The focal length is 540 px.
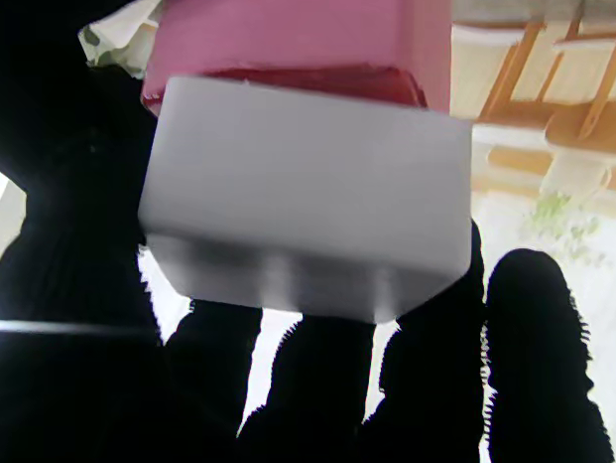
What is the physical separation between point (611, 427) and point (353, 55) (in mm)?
365

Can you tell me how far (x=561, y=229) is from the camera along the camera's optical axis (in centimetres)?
43.8

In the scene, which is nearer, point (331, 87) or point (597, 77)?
point (331, 87)

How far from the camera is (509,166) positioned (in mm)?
495

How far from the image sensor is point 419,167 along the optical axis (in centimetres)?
9.3

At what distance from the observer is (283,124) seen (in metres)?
0.093

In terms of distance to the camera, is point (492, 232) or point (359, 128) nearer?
point (359, 128)

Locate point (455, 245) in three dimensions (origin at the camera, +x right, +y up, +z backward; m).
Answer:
(0.024, -0.002, -0.091)

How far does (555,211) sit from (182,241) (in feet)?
1.385

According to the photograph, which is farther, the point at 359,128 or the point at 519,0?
the point at 519,0

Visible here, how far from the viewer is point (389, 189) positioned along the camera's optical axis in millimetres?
92

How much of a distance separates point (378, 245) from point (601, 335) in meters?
0.363

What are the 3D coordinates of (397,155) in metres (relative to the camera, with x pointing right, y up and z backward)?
(0.015, 0.013, -0.093)

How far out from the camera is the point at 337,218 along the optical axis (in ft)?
0.294

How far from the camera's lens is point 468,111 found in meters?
0.562

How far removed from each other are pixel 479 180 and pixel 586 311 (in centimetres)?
15.7

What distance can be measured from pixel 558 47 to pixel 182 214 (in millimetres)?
532

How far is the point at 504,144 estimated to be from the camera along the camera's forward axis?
51.1 centimetres

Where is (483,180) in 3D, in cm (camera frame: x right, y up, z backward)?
(16.2, 4.8, -50.9)

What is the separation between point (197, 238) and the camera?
0.088m

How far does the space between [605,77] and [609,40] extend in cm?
3.7
